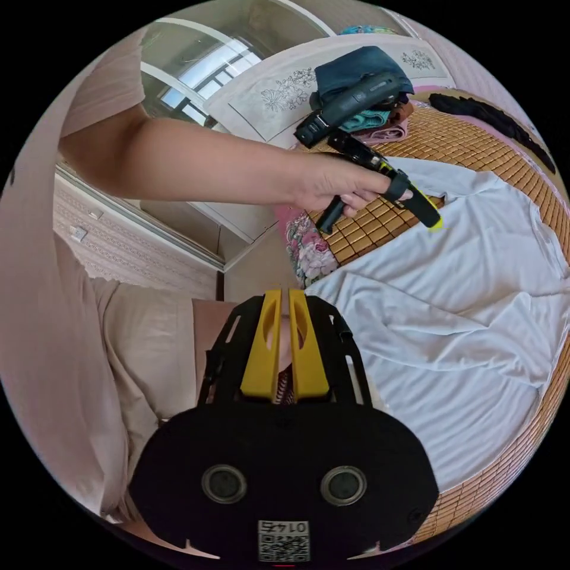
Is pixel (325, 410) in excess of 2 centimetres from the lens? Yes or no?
yes

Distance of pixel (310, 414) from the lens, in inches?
about 1.8 inches

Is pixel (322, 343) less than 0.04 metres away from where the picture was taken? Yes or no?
no

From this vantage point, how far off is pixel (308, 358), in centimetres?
about 7.0 centimetres

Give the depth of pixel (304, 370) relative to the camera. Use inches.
about 2.6 inches

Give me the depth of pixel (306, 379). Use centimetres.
about 6.2 centimetres

